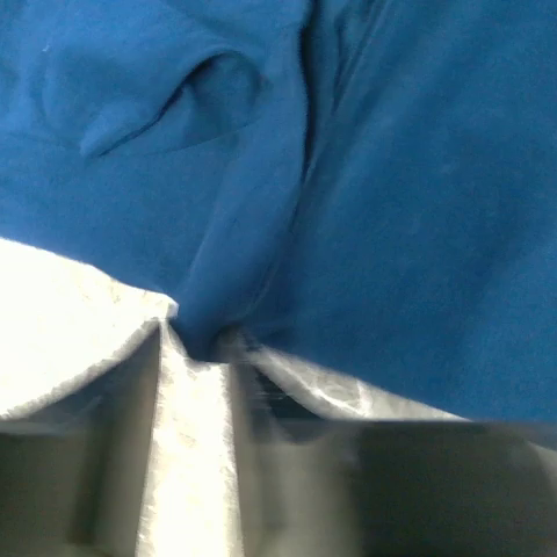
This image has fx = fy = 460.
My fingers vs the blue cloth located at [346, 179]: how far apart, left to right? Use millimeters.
For the blue cloth located at [346, 179]: 60 millimeters right.

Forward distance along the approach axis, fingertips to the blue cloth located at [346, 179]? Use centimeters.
Approximately 7.1 centimeters.

